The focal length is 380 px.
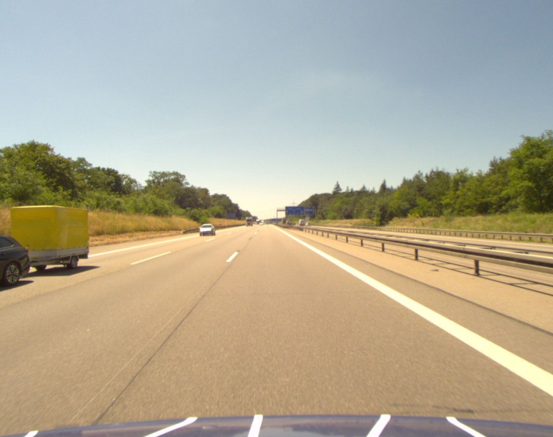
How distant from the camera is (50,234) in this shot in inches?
476

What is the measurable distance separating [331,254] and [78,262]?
10530mm

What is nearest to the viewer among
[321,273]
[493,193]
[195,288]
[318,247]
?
[195,288]

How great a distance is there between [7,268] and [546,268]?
40.1 ft

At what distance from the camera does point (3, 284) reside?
30.1 ft

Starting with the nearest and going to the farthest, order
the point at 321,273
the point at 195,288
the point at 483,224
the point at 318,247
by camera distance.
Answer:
the point at 195,288, the point at 321,273, the point at 318,247, the point at 483,224

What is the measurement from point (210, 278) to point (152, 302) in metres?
3.29

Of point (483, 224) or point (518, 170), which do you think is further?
point (518, 170)

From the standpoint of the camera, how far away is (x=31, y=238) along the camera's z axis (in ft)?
39.6

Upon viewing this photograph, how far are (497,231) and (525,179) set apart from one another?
1664cm

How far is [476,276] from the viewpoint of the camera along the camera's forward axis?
1002 centimetres

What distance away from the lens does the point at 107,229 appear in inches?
1367

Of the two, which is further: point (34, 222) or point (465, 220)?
point (465, 220)

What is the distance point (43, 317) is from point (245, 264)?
8.09m

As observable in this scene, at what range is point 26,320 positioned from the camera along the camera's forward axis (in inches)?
252

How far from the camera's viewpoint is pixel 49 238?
1208cm

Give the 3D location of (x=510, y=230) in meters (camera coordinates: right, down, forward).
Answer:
(24.89, 1.36, 41.72)

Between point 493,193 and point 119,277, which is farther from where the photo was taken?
point 493,193

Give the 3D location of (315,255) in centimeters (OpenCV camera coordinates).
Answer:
(165, 170, 1709)

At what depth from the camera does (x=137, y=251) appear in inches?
866

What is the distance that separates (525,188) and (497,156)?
24.2 m

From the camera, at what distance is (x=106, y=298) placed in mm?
8336

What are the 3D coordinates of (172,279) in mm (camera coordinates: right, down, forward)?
(-3124, 1828, 10882)
